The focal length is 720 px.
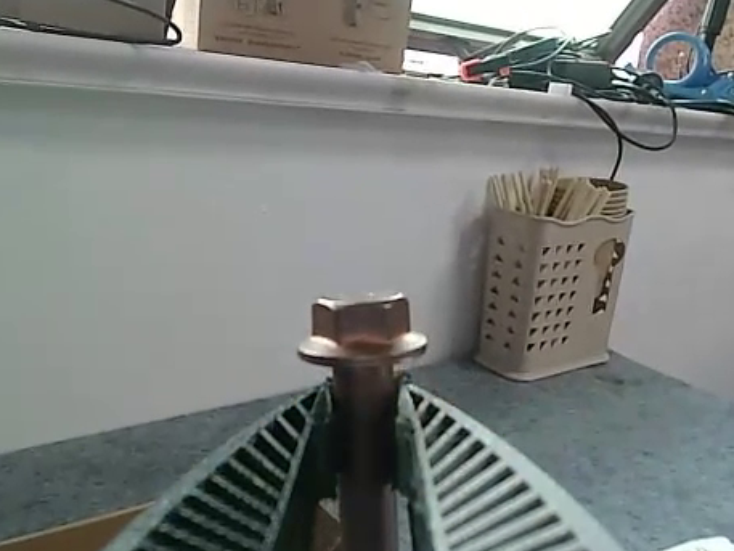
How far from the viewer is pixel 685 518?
469mm

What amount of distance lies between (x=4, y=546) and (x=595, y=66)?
2.061 ft

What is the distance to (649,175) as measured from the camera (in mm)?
747

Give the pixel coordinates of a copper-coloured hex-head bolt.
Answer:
(362, 338)

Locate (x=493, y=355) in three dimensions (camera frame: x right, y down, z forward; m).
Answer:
(0.117, 0.074, 0.661)

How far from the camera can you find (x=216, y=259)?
519 mm

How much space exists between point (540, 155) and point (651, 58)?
275mm

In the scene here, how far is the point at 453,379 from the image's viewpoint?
64.8cm

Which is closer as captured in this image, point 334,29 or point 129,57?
point 129,57

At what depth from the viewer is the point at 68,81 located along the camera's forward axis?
1.356 ft

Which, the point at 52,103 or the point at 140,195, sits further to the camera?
the point at 140,195

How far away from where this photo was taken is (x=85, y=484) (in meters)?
0.441

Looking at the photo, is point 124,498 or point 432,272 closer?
point 124,498

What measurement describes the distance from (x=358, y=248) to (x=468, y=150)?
0.443ft

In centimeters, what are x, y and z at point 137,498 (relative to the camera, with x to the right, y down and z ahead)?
(-13.7, 13.3, 43.2)

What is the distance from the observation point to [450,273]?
26.05 inches

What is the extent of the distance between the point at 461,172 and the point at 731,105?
36.2 centimetres

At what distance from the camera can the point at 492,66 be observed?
626 mm
